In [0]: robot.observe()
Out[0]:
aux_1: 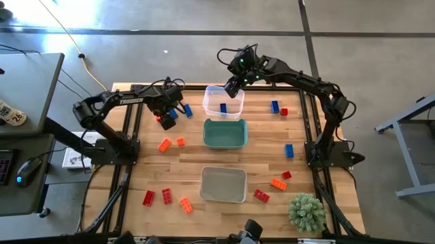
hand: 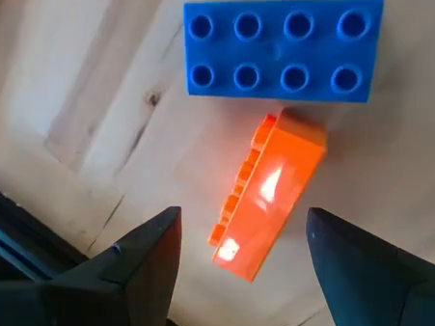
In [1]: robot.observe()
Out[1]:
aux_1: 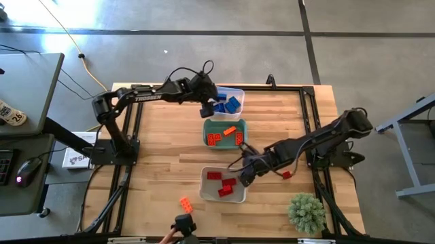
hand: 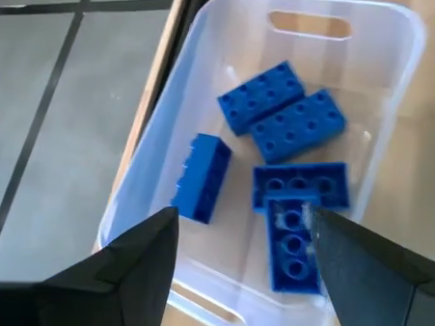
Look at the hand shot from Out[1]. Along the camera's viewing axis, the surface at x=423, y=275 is 61 millimetres out.
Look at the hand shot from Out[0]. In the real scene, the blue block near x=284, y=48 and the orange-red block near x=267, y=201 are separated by 55 millimetres, point to point.
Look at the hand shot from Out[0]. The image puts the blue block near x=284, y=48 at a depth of 100 millimetres.
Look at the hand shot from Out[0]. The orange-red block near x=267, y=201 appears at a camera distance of 119 millimetres.
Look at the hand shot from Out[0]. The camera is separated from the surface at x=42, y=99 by 160 millimetres.
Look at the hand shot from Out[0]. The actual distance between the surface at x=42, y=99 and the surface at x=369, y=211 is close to 166 millimetres.
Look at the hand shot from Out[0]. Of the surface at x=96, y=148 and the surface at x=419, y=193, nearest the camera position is the surface at x=419, y=193.
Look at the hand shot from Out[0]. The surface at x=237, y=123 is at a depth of 135 millimetres.
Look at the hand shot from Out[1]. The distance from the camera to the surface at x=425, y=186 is 207 millimetres.
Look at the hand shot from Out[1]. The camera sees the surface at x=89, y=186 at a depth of 1387 millimetres.
